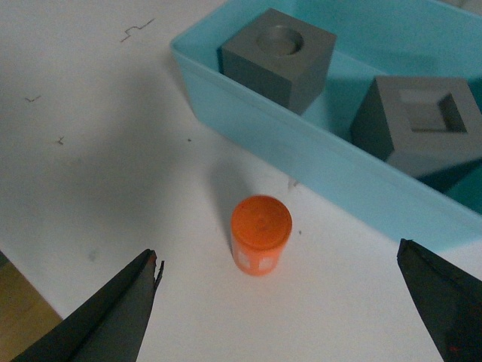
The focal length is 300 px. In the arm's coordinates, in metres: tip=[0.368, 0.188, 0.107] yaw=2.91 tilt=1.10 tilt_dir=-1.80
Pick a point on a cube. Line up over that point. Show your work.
Cube: at (279, 56)
Spot straight below the gripper: (245, 329)
Gap right in the picture: about 0.032 m
Gap up in the picture: about 0.259 m
Picture right, in the arm's axes = (cos(yaw), sin(yaw)) = (cos(2.91), sin(2.91)) = (-0.973, 0.230)
Picture up, in the arm's axes = (-sin(yaw), cos(yaw)) = (-0.230, -0.973)
Move = gap right * picture right + gap up * picture up = 0.032 * (-0.973, 0.230) + 0.259 * (-0.230, -0.973) = (-0.091, -0.245) m
Target = tip + move = (0.368, 0.188) + (-0.091, -0.245) = (0.277, -0.057) m
Distance to move = sqrt((-0.091)^2 + (-0.245)^2) = 0.261 m
Lined up already (within 0.02 m)? 0.261 >= 0.02, so no
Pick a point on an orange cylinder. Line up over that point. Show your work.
Orange cylinder: at (261, 222)
Spot straight below the gripper: (245, 329)
Gap right in the picture: about 0.009 m
Gap up in the picture: about 0.062 m
Picture right, in the arm's axes = (cos(yaw), sin(yaw)) = (cos(2.91), sin(2.91)) = (-0.973, 0.230)
Picture up, in the arm's axes = (-sin(yaw), cos(yaw)) = (-0.230, -0.973)
Move = gap right * picture right + gap up * picture up = 0.009 * (-0.973, 0.230) + 0.062 * (-0.230, -0.973) = (-0.023, -0.058) m
Target = tip + move = (0.368, 0.188) + (-0.023, -0.058) = (0.345, 0.130) m
Distance to move = sqrt((-0.023)^2 + (-0.058)^2) = 0.062 m
Lined up already (within 0.02 m)? 0.062 >= 0.02, so no
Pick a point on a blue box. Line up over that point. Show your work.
Blue box: at (416, 38)
Spot straight below the gripper: (245, 329)
Gap right in the picture: about 0.196 m
Gap up in the picture: about 0.302 m
Picture right, in the arm's axes = (cos(yaw), sin(yaw)) = (cos(2.91), sin(2.91)) = (-0.973, 0.230)
Picture up, in the arm's axes = (-sin(yaw), cos(yaw)) = (-0.230, -0.973)
Move = gap right * picture right + gap up * picture up = 0.196 * (-0.973, 0.230) + 0.302 * (-0.230, -0.973) = (-0.260, -0.249) m
Target = tip + move = (0.368, 0.188) + (-0.260, -0.249) = (0.108, -0.061) m
Distance to move = sqrt((-0.260)^2 + (-0.249)^2) = 0.360 m
Lined up already (within 0.02 m)? 0.360 >= 0.02, so no
